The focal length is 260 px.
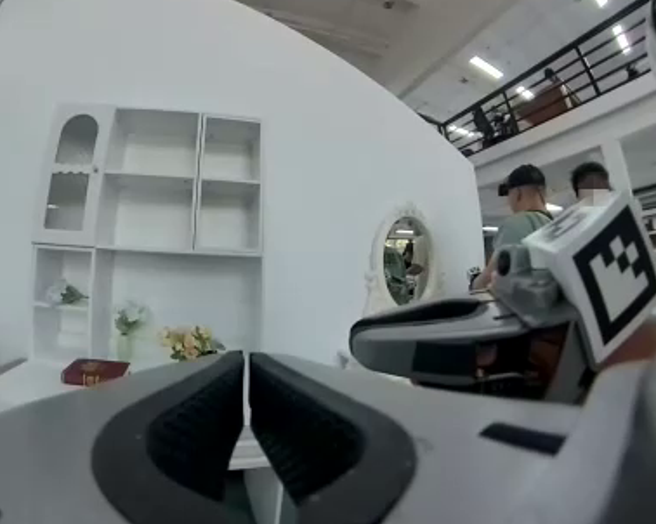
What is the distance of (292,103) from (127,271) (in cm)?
134.9

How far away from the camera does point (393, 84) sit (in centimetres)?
486.4

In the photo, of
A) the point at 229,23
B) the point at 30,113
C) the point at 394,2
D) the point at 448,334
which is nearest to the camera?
the point at 448,334

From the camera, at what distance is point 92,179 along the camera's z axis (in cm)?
73.3

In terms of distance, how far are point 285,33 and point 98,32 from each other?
1.301m

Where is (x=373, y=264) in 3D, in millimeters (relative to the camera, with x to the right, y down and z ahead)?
(276, 17, 1636)

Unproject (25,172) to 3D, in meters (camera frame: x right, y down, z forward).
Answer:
(-1.519, -0.420, 0.708)

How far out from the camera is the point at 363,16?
3.867 meters

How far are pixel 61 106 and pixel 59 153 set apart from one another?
24.9 centimetres

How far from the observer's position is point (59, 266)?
0.820 m

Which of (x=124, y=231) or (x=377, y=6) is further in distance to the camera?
(x=377, y=6)

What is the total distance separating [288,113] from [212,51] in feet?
2.103

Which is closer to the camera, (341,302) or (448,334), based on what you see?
(448,334)

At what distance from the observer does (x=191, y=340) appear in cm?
74.7

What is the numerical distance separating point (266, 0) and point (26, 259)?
5192 mm

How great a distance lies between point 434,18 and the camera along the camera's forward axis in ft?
12.603

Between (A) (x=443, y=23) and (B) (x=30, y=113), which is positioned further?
(A) (x=443, y=23)

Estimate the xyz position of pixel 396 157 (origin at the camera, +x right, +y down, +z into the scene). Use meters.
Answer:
(0.501, -0.707, 1.784)

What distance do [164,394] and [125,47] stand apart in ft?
6.274

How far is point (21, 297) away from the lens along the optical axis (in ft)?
2.390

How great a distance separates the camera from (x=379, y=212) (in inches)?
66.19

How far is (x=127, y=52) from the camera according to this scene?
93.0 cm

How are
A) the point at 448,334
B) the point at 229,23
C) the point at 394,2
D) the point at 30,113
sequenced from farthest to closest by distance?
the point at 394,2 → the point at 229,23 → the point at 30,113 → the point at 448,334
